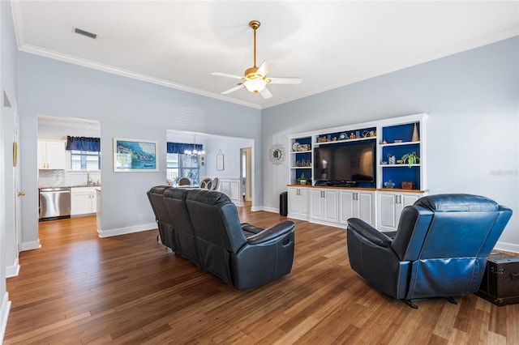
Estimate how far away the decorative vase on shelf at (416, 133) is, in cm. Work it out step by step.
Endpoints: (415, 122), (415, 141)
True size ≈ 35.6 cm
Size in pixels = 141 − 122 = 19 px
Focal length ≈ 250 px
Depth = focal length × true size ÷ size in pixels = 250 × 35.6 ÷ 19 = 468.4 cm
